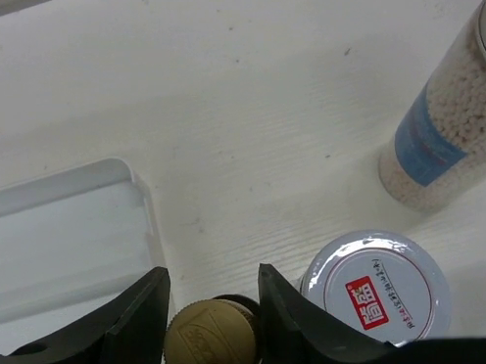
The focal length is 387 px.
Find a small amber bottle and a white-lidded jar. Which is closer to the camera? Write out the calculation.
Small amber bottle: at (210, 350), depth: about 10.6 cm
White-lidded jar: at (376, 285), depth: about 16.3 cm
Compare the depths: 10.6 < 16.3
Closer: small amber bottle
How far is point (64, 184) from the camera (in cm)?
27.8
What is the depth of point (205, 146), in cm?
29.3
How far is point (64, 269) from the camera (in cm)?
27.7
